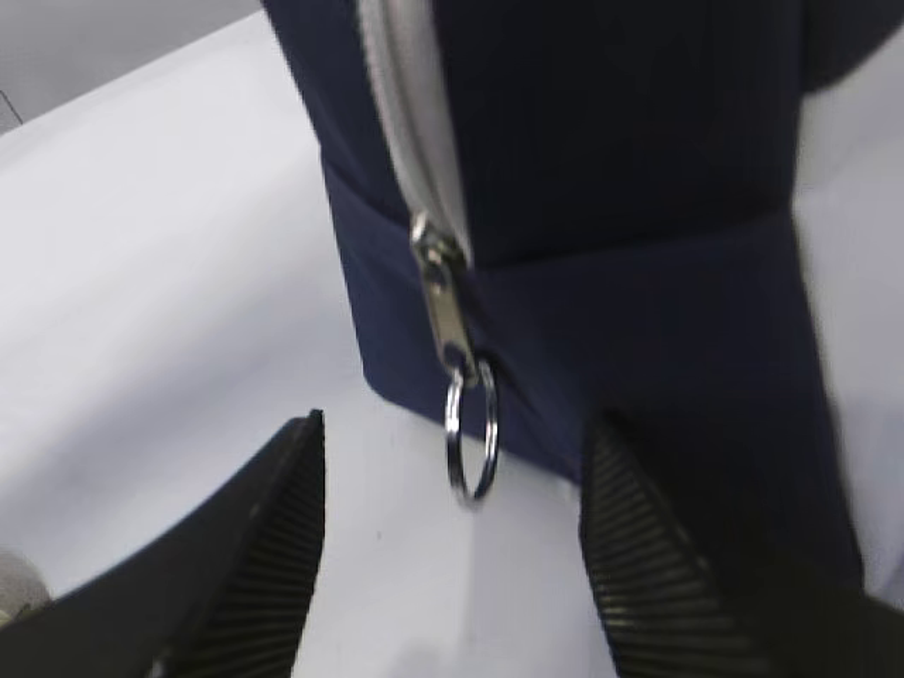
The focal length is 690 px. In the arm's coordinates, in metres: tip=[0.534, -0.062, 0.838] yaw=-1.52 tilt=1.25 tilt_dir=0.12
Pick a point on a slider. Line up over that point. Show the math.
Slider: at (447, 305)
Going straight down, the gripper lands at: (505, 618)
Gap right in the picture ≈ 0.003 m
Gap up in the picture ≈ 0.023 m
Picture right, in the arm's axes = (cos(yaw), sin(yaw)) = (cos(-1.52), sin(-1.52)) = (0.051, -0.999)
Picture up, in the arm's axes = (-sin(yaw), cos(yaw)) = (0.999, 0.051)
Move = gap right × picture right + gap up × picture up = 0.003 × (0.051, -0.999) + 0.023 × (0.999, 0.051) = (0.023, -0.002) m
Goal = tip + move = (0.534, -0.062) + (0.023, -0.002) = (0.557, -0.064) m
Length of the move = √(0.023² + (-0.002)²) = 0.023 m
Lined up before the move (within 0.02 m)? 0.023 ≥ 0.02, so no
